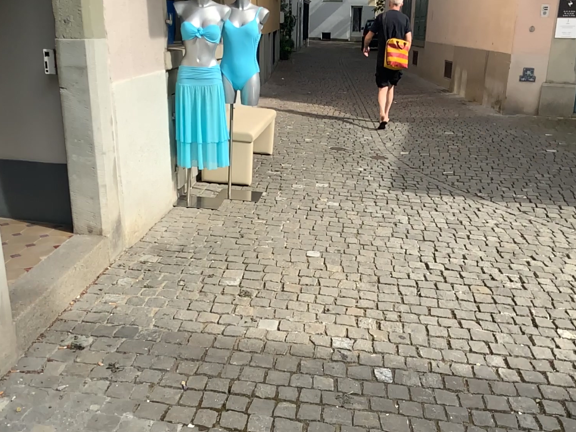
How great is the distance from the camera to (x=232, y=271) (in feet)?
11.9

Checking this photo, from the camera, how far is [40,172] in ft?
12.1

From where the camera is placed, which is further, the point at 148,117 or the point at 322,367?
the point at 148,117

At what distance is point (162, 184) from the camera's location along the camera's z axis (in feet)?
14.5

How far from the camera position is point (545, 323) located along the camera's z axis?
3.20 metres

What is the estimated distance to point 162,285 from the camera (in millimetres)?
3348

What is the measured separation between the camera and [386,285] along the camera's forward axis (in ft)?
11.7

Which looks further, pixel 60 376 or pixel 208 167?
pixel 208 167

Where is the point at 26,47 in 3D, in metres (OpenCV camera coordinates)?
(-1.47, -0.94, 3.48)

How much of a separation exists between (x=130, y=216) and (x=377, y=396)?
2.02 meters

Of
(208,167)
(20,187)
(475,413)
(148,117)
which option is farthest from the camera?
(208,167)

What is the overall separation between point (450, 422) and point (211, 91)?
2.99m

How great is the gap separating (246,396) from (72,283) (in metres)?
1.20

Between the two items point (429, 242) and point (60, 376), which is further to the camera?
point (429, 242)

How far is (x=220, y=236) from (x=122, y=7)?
5.04 feet

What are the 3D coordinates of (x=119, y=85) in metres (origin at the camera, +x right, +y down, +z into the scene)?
(-0.98, -0.75, 3.60)

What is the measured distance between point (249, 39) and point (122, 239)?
205 centimetres

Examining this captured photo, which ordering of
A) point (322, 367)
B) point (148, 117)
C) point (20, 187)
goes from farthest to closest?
point (148, 117), point (20, 187), point (322, 367)

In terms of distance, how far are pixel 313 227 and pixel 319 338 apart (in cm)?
163

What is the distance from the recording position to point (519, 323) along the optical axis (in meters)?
3.18

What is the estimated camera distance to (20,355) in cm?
256

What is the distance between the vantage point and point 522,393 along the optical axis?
2577 millimetres

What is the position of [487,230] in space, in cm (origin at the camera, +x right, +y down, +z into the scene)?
(150, 11, 464)
